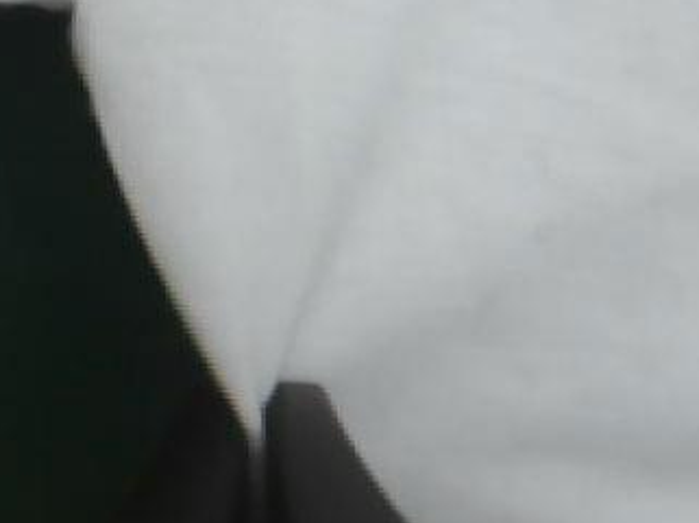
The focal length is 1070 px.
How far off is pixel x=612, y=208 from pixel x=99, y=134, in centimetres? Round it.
7 cm
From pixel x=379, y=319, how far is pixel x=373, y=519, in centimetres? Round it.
6 cm
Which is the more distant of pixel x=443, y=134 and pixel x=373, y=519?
pixel x=443, y=134
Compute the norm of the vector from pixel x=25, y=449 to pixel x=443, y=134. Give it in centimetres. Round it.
7 cm
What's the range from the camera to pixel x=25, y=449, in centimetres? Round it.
15 cm
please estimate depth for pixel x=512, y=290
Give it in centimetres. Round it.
15 cm
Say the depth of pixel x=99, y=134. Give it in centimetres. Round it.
14 cm
